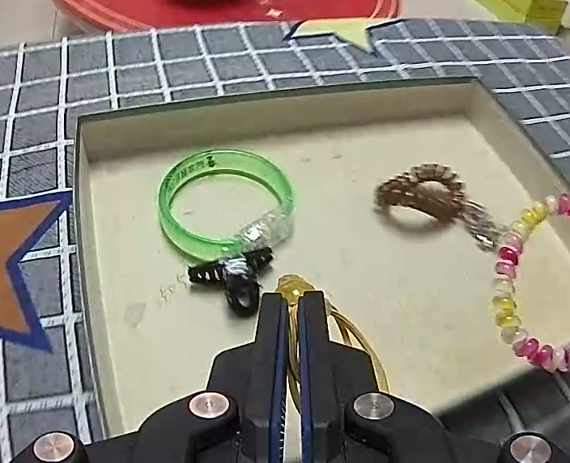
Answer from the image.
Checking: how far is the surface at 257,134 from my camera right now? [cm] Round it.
About 32 centimetres from the camera.

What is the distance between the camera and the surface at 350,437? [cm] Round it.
Estimated at 8 centimetres.

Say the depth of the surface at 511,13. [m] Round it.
Somewhere near 1.70 metres.

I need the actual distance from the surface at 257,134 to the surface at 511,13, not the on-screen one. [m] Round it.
~1.84 metres

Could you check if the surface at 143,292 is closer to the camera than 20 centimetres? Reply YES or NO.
NO

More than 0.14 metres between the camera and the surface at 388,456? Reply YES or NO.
NO

